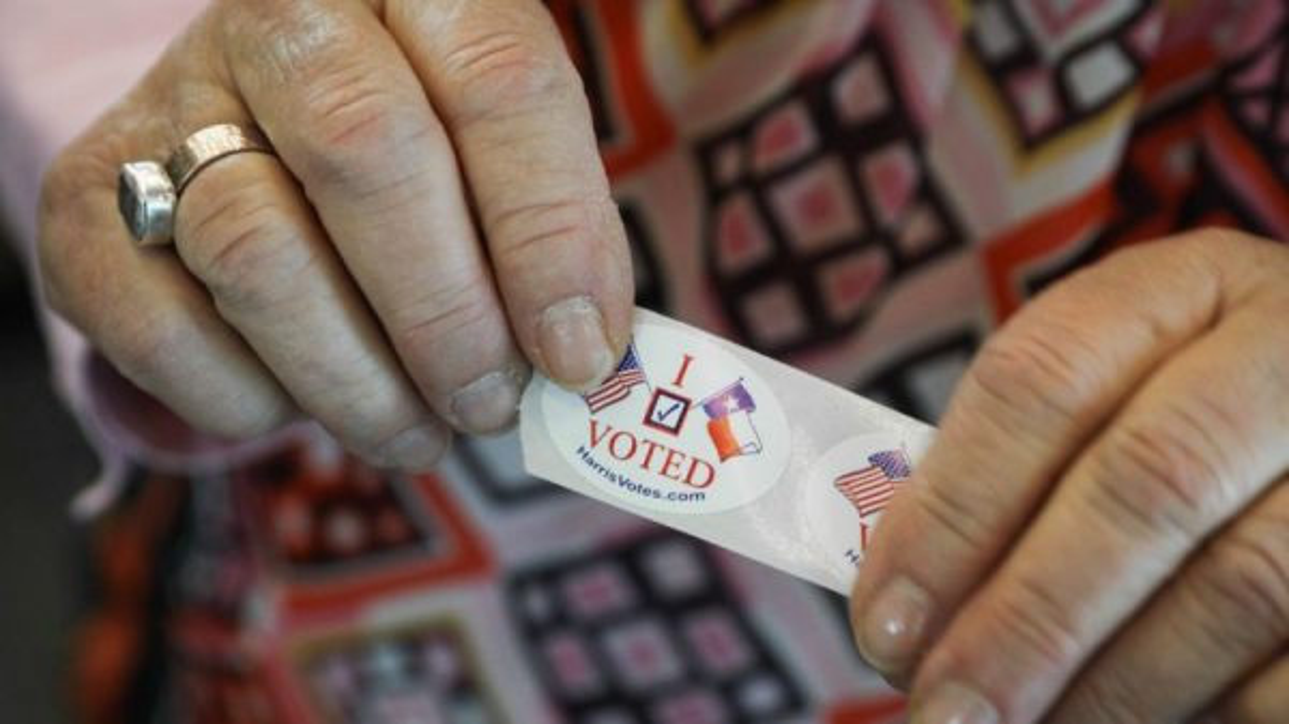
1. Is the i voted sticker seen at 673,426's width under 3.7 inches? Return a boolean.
True
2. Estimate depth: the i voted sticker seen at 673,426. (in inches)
~15 inches.
